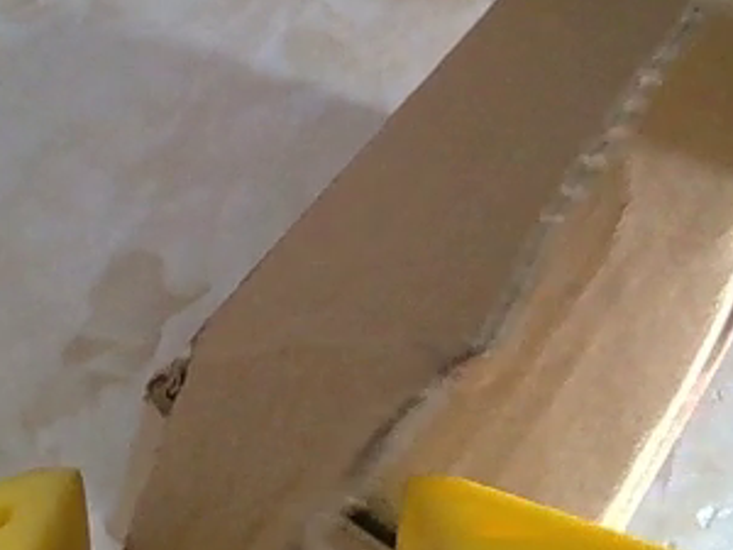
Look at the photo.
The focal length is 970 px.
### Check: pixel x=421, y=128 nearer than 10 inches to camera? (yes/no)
yes

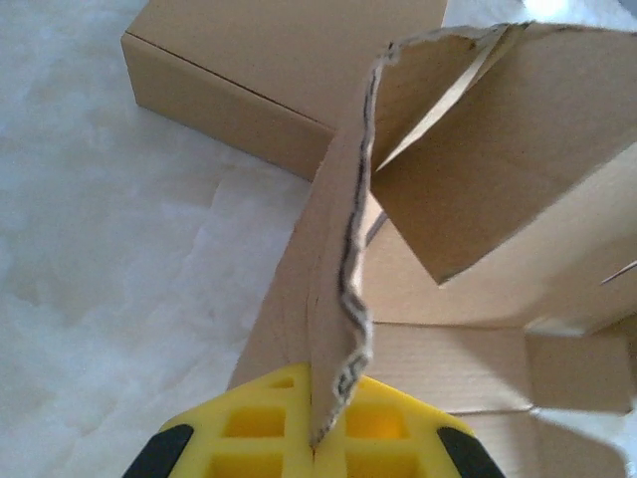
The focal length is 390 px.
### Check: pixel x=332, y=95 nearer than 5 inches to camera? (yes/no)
no

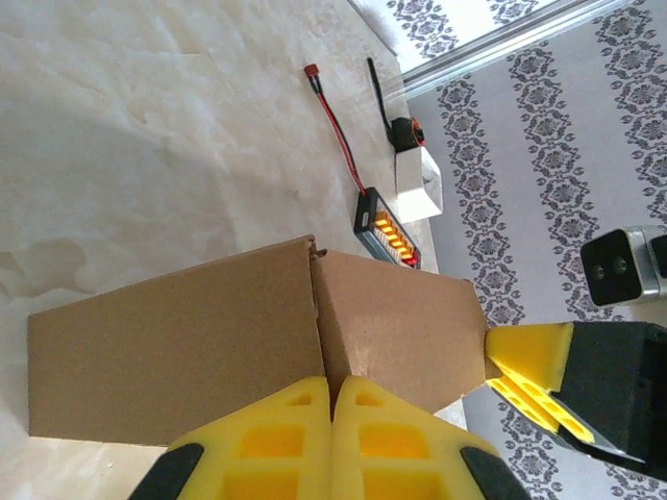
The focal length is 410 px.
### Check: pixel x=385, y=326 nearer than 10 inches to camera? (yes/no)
yes

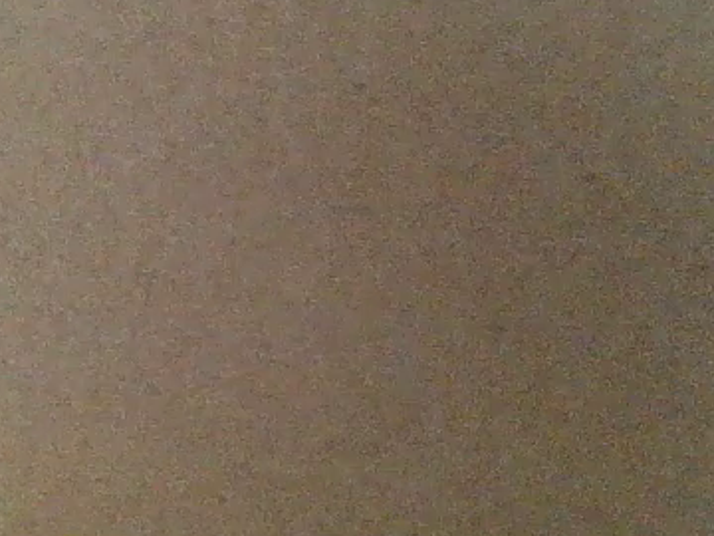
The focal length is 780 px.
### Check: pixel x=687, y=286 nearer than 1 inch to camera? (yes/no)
no

